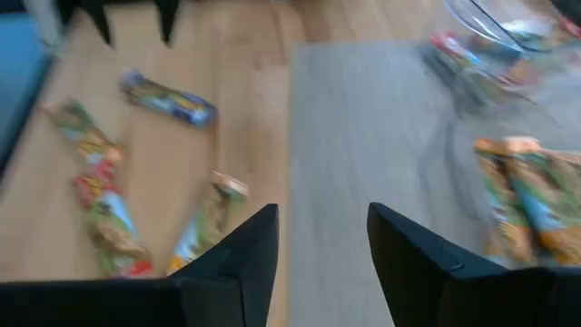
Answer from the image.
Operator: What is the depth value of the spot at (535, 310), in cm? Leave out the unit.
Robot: 3.8
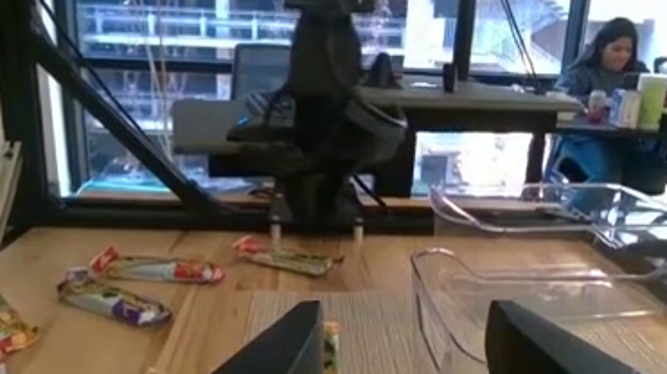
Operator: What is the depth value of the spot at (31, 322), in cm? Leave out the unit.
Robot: 50.4
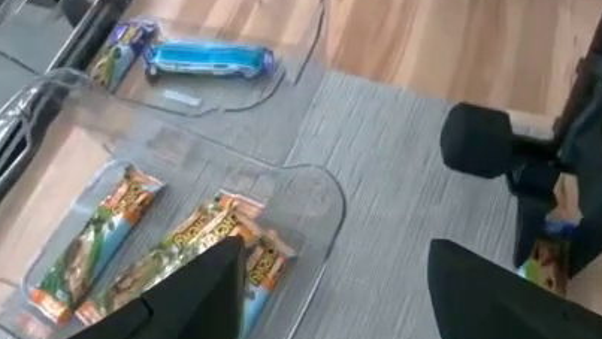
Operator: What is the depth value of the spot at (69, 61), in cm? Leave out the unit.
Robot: 49.0
